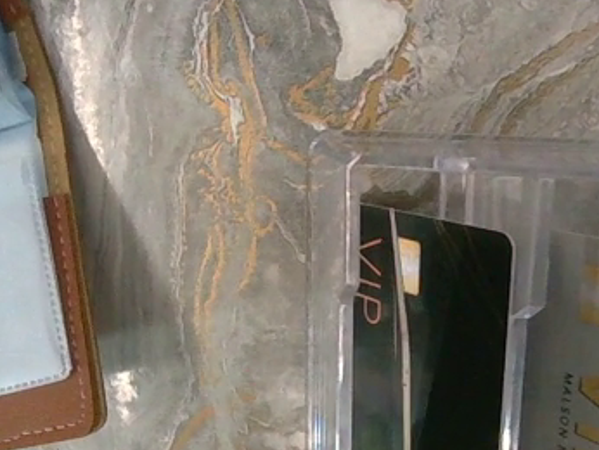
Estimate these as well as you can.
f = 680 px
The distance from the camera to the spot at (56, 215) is 17.1 cm.
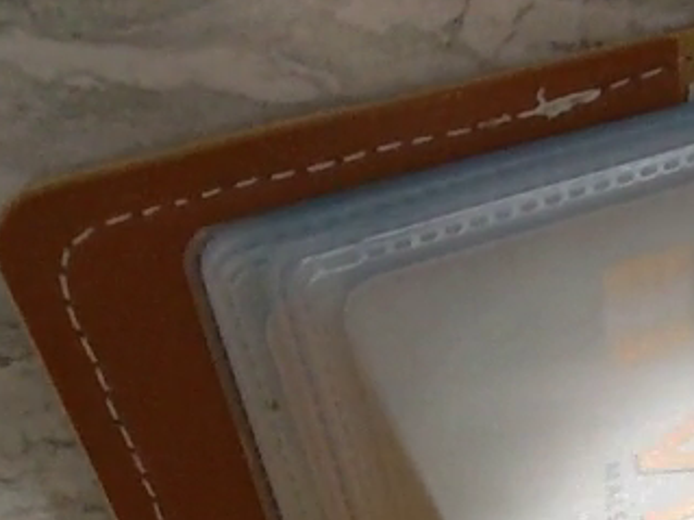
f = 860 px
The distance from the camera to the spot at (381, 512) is 8.0 cm.
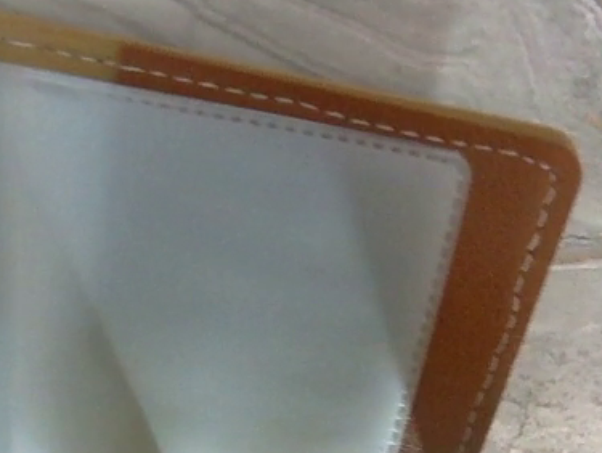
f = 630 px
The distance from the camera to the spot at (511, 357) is 9.7 cm.
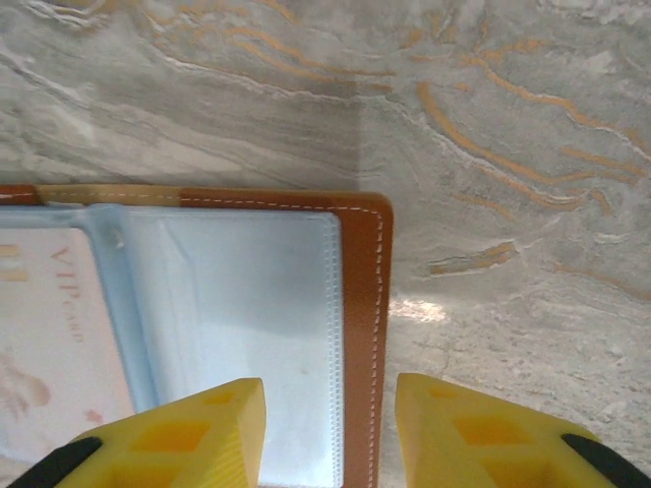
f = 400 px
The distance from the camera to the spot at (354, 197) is 10.7 cm.
